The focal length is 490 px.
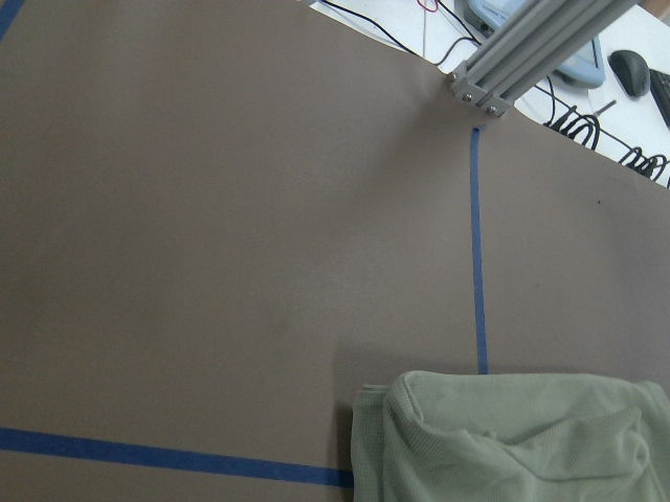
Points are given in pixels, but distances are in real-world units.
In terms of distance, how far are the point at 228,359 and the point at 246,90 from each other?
0.21 meters

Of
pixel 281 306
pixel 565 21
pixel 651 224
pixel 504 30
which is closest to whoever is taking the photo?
pixel 281 306

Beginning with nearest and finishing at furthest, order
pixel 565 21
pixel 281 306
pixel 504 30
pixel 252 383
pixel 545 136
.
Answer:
pixel 252 383 → pixel 281 306 → pixel 565 21 → pixel 504 30 → pixel 545 136

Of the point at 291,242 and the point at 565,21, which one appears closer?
the point at 291,242

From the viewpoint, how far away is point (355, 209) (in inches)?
15.50

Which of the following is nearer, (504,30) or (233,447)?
(233,447)

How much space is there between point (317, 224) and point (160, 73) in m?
0.16

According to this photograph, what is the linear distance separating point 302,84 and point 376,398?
0.27 m

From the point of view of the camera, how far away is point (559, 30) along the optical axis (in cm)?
42.0

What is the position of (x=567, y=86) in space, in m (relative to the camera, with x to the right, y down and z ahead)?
(0.401, -0.290, 0.839)

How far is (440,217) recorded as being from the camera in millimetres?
435

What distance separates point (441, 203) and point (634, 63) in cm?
76.1

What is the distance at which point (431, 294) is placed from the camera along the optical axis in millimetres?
398

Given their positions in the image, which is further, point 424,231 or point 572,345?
point 572,345

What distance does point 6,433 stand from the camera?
0.24 metres

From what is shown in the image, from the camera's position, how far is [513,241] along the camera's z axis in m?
0.47

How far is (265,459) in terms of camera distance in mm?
292

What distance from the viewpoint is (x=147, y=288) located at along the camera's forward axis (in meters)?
0.30

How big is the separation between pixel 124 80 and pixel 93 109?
0.03 metres

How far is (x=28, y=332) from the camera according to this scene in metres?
0.26

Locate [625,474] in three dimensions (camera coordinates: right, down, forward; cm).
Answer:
(24.8, 18.9, 41.5)

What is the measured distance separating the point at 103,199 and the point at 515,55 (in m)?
0.38

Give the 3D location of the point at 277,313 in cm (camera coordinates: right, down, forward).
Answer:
(-3.9, 4.0, 33.1)
